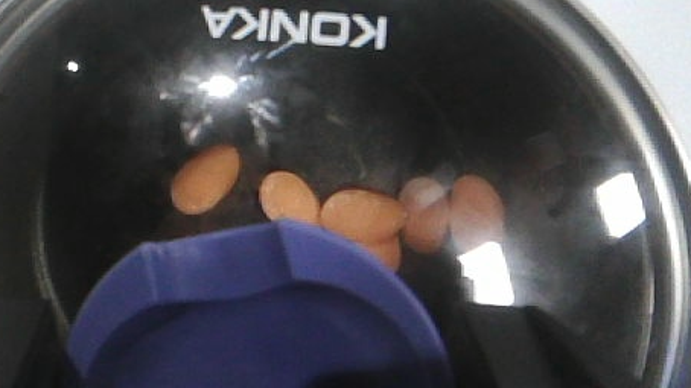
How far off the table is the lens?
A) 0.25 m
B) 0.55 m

A

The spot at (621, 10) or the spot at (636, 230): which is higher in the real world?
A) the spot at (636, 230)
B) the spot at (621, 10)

A

